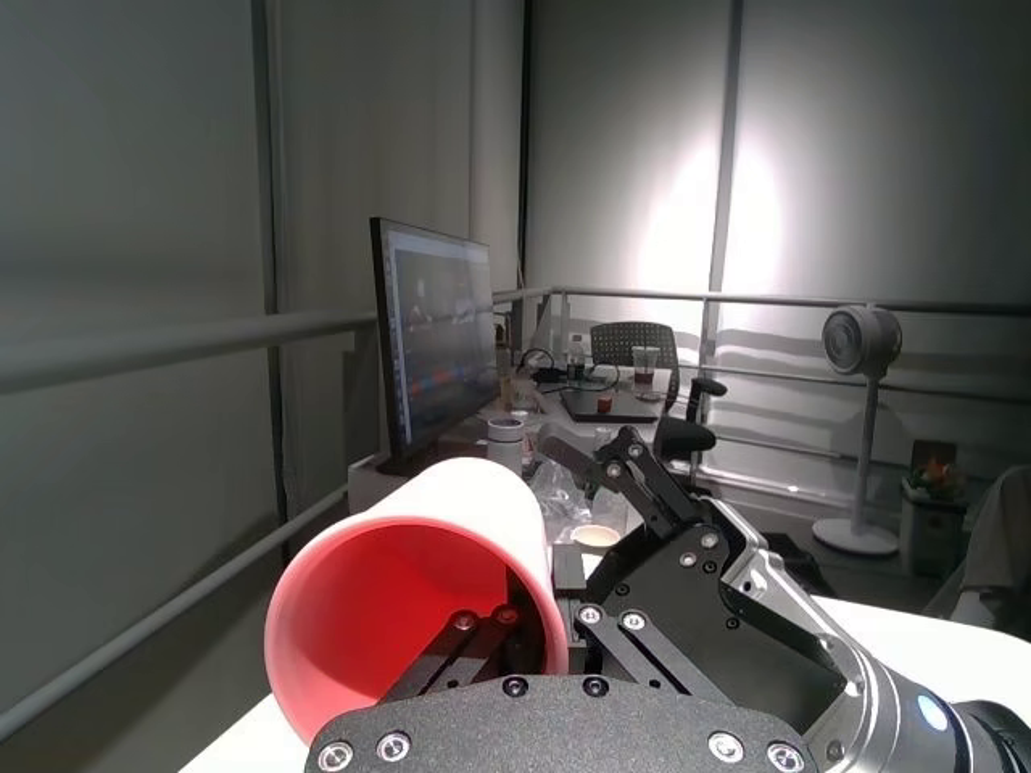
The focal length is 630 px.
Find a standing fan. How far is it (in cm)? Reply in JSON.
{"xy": [857, 345], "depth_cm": 227.4}
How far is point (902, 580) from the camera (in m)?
2.253
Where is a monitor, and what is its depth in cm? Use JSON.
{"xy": [438, 337], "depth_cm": 114.0}
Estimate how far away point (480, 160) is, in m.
2.414
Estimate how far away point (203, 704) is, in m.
1.152
